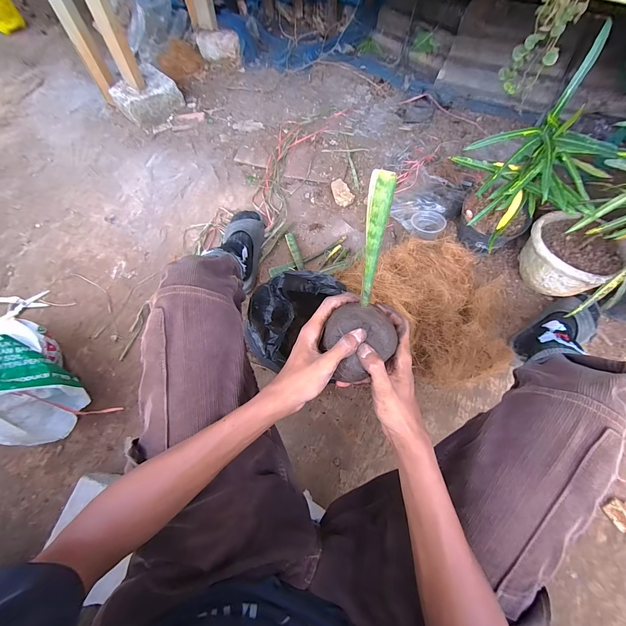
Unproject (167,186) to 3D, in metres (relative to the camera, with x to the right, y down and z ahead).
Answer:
(-0.499, -0.433, 1.015)

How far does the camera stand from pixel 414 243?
77.1 cm

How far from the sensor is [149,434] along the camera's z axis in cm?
37.6

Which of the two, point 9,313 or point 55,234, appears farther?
point 55,234

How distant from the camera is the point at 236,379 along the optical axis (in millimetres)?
382

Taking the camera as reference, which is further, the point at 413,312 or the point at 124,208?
the point at 124,208

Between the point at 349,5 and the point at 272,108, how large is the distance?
1.704ft

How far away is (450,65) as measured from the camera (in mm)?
1041

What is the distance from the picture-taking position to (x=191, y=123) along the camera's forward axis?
1115 mm

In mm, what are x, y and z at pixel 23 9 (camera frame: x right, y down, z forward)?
(-1387, -1453, 1421)

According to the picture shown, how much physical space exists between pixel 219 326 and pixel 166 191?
854mm

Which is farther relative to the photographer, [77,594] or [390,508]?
[390,508]

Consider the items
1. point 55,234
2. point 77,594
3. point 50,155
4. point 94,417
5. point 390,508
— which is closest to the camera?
point 77,594

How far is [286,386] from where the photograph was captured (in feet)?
1.084

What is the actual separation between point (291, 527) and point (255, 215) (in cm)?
79.9

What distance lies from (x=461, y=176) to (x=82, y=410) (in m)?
1.250

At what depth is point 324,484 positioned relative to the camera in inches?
26.64

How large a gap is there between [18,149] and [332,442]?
1470 mm

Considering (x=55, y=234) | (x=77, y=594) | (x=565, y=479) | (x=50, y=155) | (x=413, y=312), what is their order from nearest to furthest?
(x=77, y=594), (x=565, y=479), (x=413, y=312), (x=55, y=234), (x=50, y=155)

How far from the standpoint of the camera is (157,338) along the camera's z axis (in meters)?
0.356

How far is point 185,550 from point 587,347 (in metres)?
0.972

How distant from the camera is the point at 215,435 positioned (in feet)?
1.087

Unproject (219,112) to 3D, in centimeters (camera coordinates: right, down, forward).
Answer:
(-35.8, -76.3, 113.2)
